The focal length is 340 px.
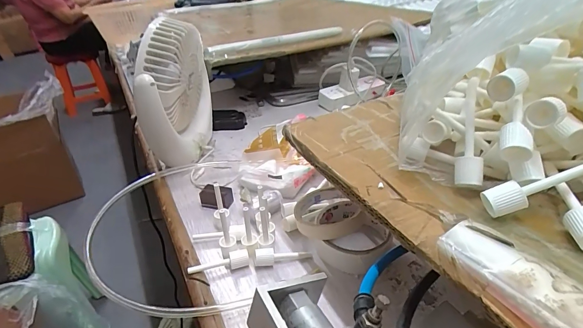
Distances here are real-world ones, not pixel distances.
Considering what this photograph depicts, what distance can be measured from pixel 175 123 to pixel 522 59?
17.45 inches

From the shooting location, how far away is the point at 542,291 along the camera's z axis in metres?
0.159

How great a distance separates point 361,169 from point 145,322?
1034 millimetres

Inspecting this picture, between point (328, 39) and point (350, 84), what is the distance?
12.1 cm

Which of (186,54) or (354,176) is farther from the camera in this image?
(186,54)

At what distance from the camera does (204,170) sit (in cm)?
53.8

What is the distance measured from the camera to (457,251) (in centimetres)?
19.0

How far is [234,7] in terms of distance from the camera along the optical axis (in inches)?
48.81

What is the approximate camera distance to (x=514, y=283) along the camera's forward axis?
166 millimetres

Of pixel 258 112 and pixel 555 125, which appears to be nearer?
pixel 555 125

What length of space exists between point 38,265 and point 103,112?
82.23 inches

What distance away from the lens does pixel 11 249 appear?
0.772m

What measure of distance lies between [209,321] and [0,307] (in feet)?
1.947

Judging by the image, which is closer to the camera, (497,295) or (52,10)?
(497,295)

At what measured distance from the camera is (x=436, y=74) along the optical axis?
24.7 cm

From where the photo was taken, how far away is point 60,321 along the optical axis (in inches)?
26.74

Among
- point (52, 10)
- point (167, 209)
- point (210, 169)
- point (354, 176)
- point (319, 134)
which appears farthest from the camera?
point (52, 10)

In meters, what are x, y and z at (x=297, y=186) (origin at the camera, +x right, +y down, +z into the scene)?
(0.009, 0.032, 0.472)

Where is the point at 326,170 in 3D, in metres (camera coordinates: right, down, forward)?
(0.031, 0.006, 0.294)

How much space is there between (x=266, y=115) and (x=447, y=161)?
50.0cm

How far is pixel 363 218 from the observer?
36.0cm

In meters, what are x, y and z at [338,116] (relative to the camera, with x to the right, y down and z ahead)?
(0.052, -0.053, 0.372)

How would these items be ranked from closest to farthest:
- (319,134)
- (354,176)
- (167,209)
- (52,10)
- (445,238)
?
1. (445,238)
2. (354,176)
3. (319,134)
4. (167,209)
5. (52,10)
